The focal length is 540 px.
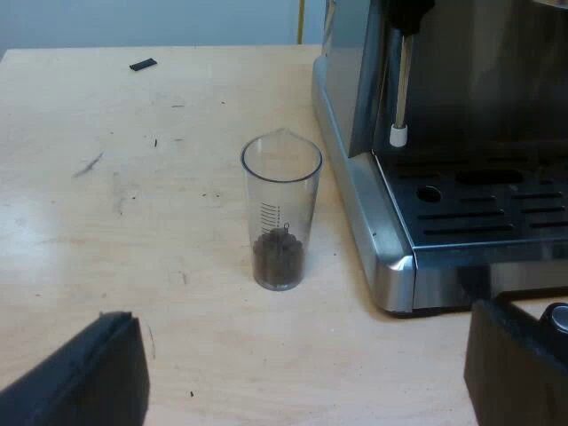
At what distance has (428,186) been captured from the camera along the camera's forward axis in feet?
1.377

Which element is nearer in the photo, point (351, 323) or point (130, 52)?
point (351, 323)

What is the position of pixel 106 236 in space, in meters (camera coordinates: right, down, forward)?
(-0.151, 0.008, 0.445)

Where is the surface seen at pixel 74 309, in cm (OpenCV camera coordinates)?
(-15.7, 6.0, 39.2)

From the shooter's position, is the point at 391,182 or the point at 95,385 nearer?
the point at 95,385

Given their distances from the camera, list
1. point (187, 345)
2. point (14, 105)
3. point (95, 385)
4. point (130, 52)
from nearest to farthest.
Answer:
point (95, 385)
point (187, 345)
point (14, 105)
point (130, 52)

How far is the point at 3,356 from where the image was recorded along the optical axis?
0.362m

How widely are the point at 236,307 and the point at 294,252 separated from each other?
0.202 ft

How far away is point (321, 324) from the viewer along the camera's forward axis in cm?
39.0

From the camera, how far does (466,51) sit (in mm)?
397

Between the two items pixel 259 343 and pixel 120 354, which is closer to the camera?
pixel 120 354

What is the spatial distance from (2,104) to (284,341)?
42.1 cm

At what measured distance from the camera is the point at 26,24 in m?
1.039

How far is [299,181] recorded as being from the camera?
33.0 cm

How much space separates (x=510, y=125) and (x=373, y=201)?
0.141m

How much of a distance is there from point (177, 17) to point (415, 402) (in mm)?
941

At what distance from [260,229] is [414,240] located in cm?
10.8

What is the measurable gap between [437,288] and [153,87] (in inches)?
16.07

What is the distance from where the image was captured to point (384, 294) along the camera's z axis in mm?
376

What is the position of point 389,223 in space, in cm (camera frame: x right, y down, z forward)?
(7.2, -0.2, 39.3)

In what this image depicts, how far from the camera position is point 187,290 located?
40.7 cm

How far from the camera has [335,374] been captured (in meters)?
0.362

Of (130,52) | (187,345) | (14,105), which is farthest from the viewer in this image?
(130,52)
